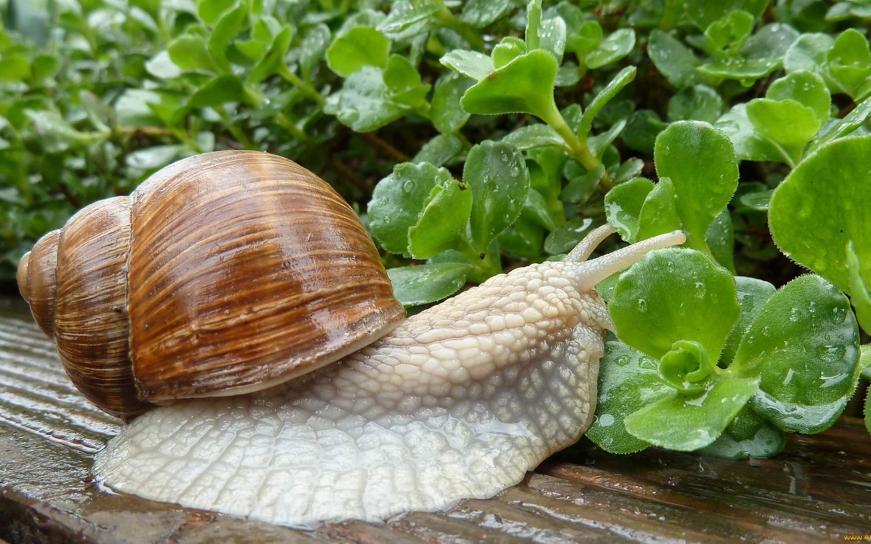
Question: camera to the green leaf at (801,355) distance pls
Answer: ~8.4 centimeters

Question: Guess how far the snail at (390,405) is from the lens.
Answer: ~10.7 centimeters

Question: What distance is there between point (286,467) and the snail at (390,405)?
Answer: ~1.5 centimeters

